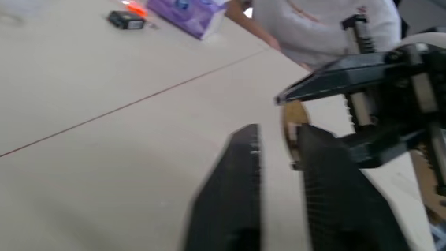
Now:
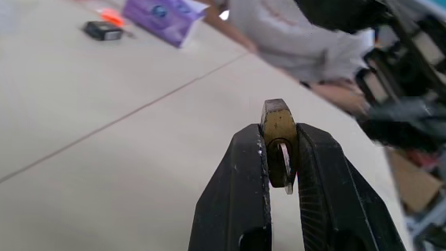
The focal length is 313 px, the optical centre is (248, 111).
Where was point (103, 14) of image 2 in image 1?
[128, 5]
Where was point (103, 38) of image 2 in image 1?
[126, 27]
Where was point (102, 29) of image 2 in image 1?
[125, 18]
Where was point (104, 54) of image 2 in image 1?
[126, 42]
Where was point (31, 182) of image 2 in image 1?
[48, 153]
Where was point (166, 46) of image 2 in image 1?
[188, 37]
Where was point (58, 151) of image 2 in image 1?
[75, 127]
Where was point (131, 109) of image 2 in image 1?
[148, 93]
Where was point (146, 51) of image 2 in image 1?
[167, 41]
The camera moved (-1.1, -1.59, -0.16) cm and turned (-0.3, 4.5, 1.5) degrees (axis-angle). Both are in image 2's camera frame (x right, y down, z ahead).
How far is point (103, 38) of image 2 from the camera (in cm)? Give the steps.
Match in image 1: (126, 27)
Lens distortion: small
Corrected for the turn = (126, 27) rotated by (0.3, -4.5, -1.5) degrees = (94, 26)
Disparity in y = 26 − 38 = -12 px
Pixels from centre = 26 − 111 = -85 px
Depth = (focal length × move down − pixels from centre × move ahead) / disparity = (313 × (-1.59) − (-85) × (-0.16)) / (-12) = (-497.67 − 13.6) / (-12) = -511.27 / (-12) = 42.6 cm
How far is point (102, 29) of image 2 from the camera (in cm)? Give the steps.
Match in image 1: (125, 18)
Lens distortion: small
Corrected for the turn = (125, 18) rotated by (0.3, -4.5, -1.5) degrees = (93, 17)
Disparity in y = 17 − 29 = -12 px
Pixels from centre = 17 − 111 = -94 px
Depth = (focal length × move down − pixels from centre × move ahead) / disparity = (313 × (-1.59) − (-94) × (-0.16)) / (-12) = (-497.67 − 15.04) / (-12) = -512.71 / (-12) = 42.7 cm
